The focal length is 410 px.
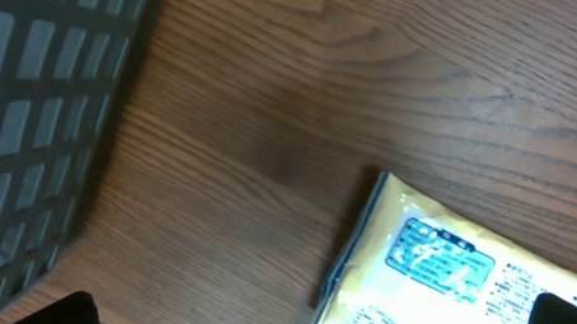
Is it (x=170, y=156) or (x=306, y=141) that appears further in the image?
(x=170, y=156)

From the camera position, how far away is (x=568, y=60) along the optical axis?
24.5 cm

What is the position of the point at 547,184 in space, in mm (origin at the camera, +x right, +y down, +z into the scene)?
(167, 15, 258)

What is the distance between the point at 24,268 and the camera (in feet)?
0.82

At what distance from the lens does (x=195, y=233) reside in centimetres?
31.1

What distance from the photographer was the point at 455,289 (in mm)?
255

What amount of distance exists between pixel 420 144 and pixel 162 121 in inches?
7.17

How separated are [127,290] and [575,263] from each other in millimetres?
325

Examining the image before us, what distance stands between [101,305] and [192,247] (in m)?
0.10

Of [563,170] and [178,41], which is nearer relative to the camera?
[563,170]

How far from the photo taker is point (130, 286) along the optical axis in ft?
1.08

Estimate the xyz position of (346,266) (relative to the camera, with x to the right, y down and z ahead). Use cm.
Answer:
(3.8, 6.9, 27.0)

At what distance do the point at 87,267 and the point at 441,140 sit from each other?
0.941 feet

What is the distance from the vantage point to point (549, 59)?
24.7cm

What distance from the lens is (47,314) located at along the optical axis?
0.265 ft

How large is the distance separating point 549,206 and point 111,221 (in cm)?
31.4

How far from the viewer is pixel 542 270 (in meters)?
0.26

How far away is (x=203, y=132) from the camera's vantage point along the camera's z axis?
0.30 m

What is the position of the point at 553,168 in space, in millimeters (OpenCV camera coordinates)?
(170, 4, 256)

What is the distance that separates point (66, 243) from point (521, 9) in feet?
1.15
